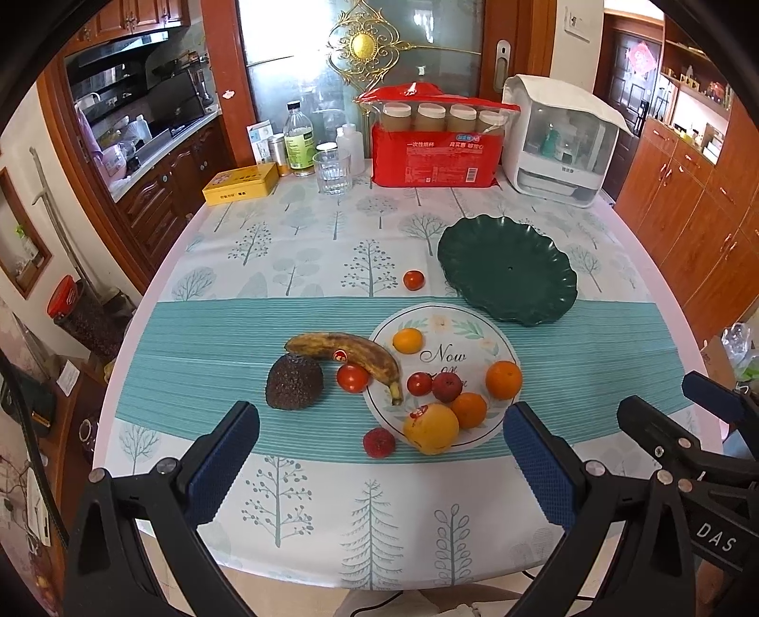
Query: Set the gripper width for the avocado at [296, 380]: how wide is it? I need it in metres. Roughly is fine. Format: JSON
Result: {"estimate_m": 0.06}
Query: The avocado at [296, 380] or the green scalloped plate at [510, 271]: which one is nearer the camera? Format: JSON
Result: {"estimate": "avocado"}
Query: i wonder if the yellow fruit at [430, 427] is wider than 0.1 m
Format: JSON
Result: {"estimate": false}
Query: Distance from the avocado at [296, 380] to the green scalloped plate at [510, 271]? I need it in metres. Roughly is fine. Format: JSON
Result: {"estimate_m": 0.36}
